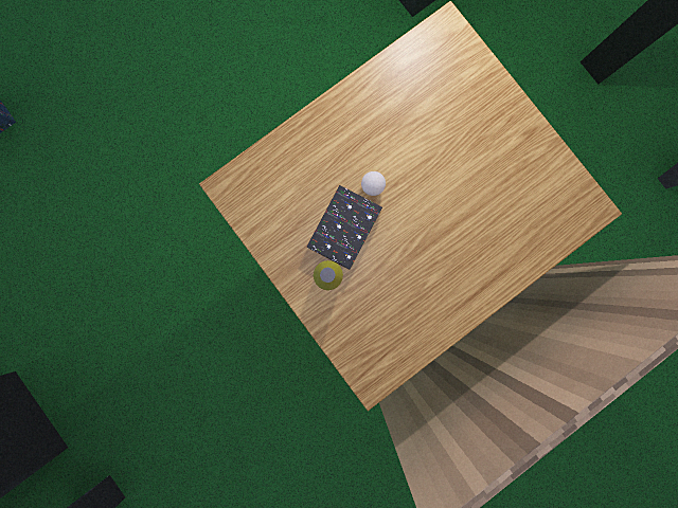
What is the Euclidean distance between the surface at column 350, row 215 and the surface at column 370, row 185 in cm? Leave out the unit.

8.2

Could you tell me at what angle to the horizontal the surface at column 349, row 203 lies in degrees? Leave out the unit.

0

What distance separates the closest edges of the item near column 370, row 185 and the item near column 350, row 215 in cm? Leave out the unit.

1.2

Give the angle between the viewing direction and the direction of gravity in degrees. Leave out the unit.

4

